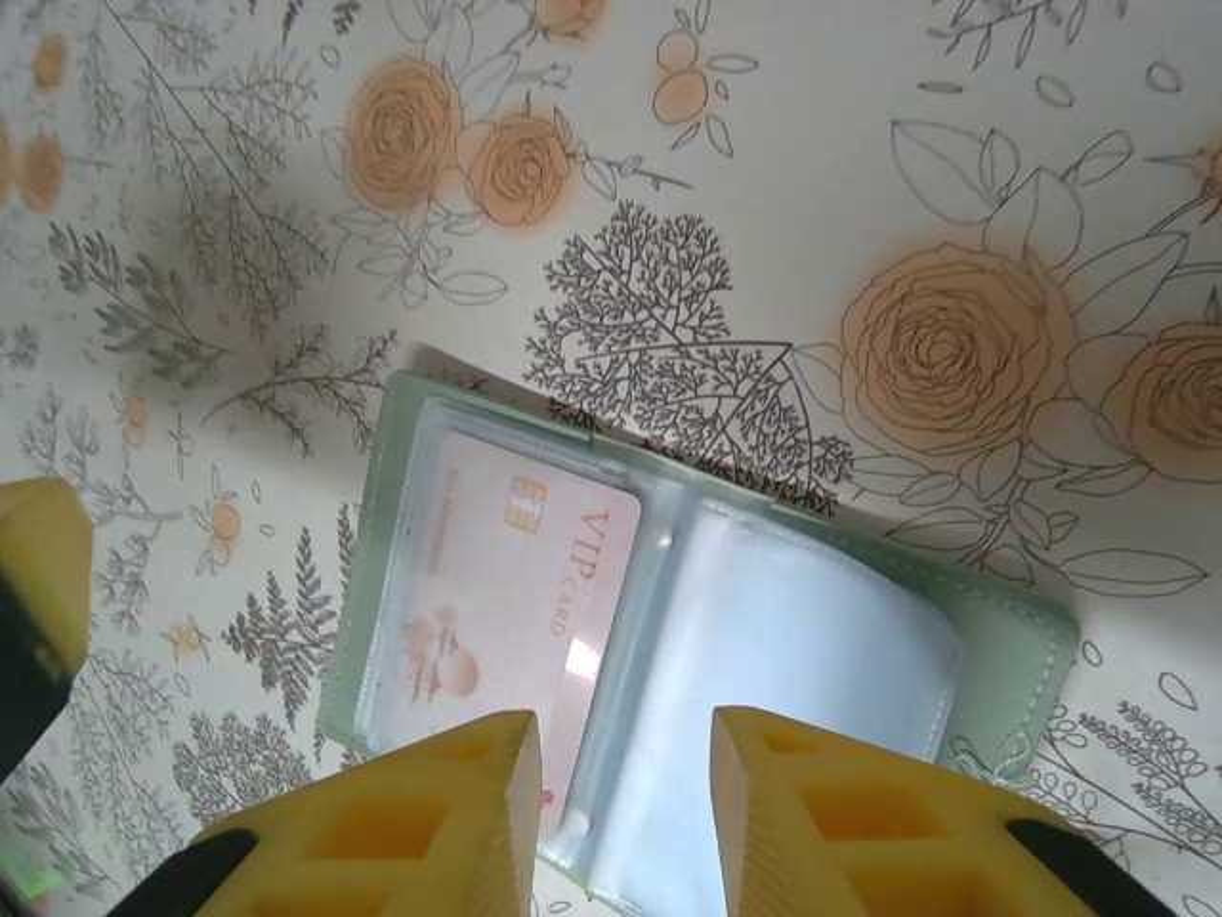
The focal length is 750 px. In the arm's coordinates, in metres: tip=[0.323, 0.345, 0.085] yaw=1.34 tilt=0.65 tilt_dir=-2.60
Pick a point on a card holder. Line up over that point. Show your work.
Card holder: at (732, 597)
Where the gripper would land: (776, 631)
Gap right in the picture ≈ -0.009 m
Gap up in the picture ≈ 0.006 m
Picture right, in the arm's axes = (cos(yaw), sin(yaw)) = (cos(1.34), sin(1.34)) = (0.229, 0.973)
Picture up, in the arm's axes = (-sin(yaw), cos(yaw)) = (-0.973, 0.229)
Move = gap right × picture right + gap up × picture up = -0.009 × (0.229, 0.973) + 0.006 × (-0.973, 0.229) = (-0.008, -0.007) m
Target = tip + move = (0.323, 0.345) + (-0.008, -0.007) = (0.315, 0.338) m
Length of the move = √((-0.008)² + (-0.007)²) = 0.011 m
Lined up already (within 0.02 m)? 0.011 < 0.02, so yes
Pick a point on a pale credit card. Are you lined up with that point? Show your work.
Pale credit card: at (516, 583)
Where the gripper would land: (776, 631)
Gap right in the picture ≈ -0.060 m
Gap up in the picture ≈ 0.007 m
Picture right, in the arm's axes = (cos(yaw), sin(yaw)) = (cos(1.34), sin(1.34)) = (0.229, 0.973)
Picture up, in the arm's axes = (-sin(yaw), cos(yaw)) = (-0.973, 0.229)
Move = gap right × picture right + gap up × picture up = -0.060 × (0.229, 0.973) + 0.007 × (-0.973, 0.229) = (-0.021, -0.057) m
Target = tip + move = (0.323, 0.345) + (-0.021, -0.057) = (0.302, 0.288) m
Length of the move = √((-0.021)² + (-0.057)²) = 0.061 m
Lined up (within 0.02 m)? 0.061 ≥ 0.02, so no
